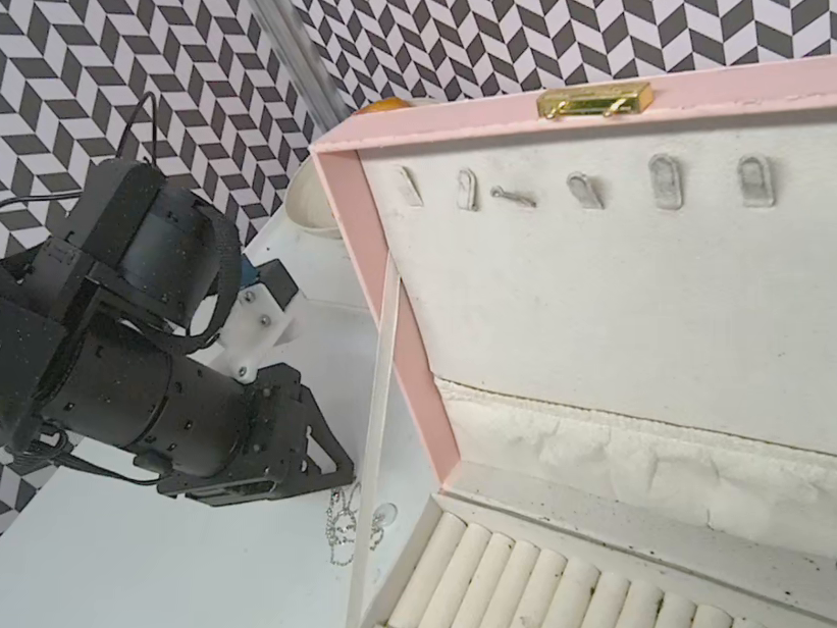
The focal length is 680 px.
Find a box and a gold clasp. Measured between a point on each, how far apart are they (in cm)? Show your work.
Box: at (767, 295), depth ~ 21.2 cm
Gold clasp: at (590, 99), depth ~ 19.2 cm
Offset in the image plane ~ 7.9 cm
Depth offset = 21.2 - 19.2 = 2.0 cm
Distance = sqrt(offset in the image plane**2 + depth offset**2) = sqrt(7.9**2 + 2.0**2) = 8.1 cm
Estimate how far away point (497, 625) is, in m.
0.297
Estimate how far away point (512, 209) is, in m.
0.242
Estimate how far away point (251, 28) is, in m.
0.784
